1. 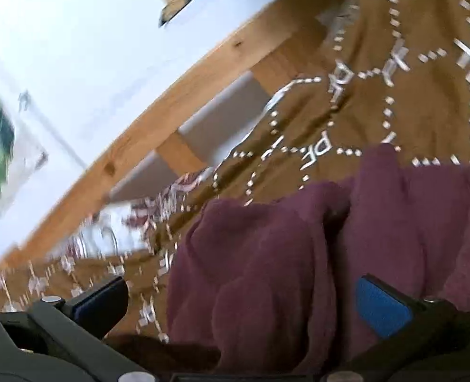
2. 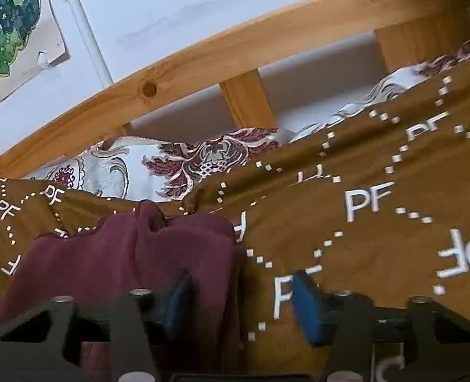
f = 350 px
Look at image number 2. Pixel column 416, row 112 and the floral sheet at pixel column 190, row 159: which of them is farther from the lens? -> The floral sheet at pixel column 190, row 159.
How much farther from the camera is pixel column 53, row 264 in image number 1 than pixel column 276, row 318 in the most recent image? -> 13.2 inches.
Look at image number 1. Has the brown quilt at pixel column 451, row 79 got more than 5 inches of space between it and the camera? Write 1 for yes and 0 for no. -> 1
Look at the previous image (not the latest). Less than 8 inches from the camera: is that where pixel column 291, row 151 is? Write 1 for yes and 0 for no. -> 0
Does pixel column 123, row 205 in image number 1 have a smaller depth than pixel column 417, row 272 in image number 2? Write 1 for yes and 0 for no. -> 0
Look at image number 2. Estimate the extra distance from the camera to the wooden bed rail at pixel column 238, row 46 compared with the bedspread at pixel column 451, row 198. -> 8.1 inches.
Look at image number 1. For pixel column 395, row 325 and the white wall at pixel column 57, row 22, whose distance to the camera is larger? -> The white wall at pixel column 57, row 22.
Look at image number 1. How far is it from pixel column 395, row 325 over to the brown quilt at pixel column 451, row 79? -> 6.4 inches.
